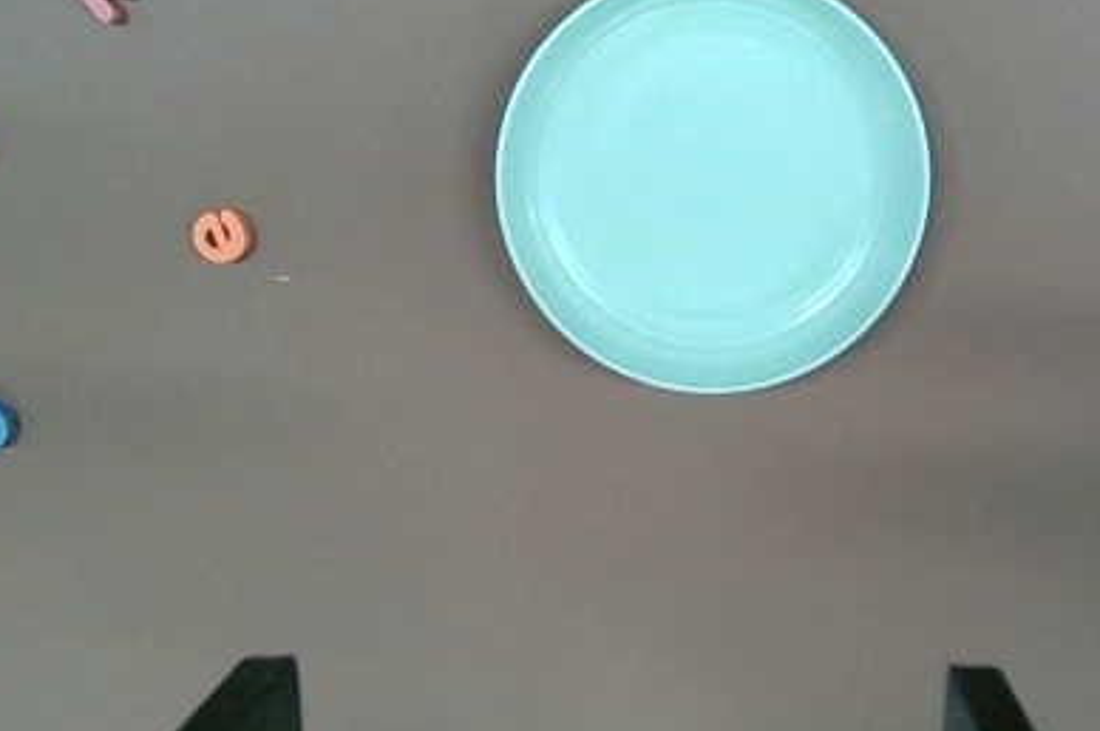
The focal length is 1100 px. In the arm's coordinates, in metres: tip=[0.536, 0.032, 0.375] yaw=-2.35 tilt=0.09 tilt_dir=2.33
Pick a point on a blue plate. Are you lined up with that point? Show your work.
Blue plate: pixel (713, 151)
Spot straight below the gripper: (676, 256)
Error right in the image: about 0.018 m
Error up in the image: about 0.050 m
Image right, in the arm's axes = (cos(yaw), sin(yaw)) = (cos(-2.35), sin(-2.35)) = (-0.703, -0.711)
Image up, in the arm's axes = (-sin(yaw), cos(yaw)) = (0.711, -0.703)
Move = error right * image right + error up * image up = 0.018 * (-0.703, -0.711) + 0.050 * (0.711, -0.703) = (0.023, -0.048) m
Goal = tip + move = (0.536, 0.032) + (0.023, -0.048) = (0.559, -0.016) m
Length of the move = sqrt(0.023^2 + (-0.048)^2) = 0.053 m
Lined up (within 0.02 m)? 0.053 >= 0.02, so no
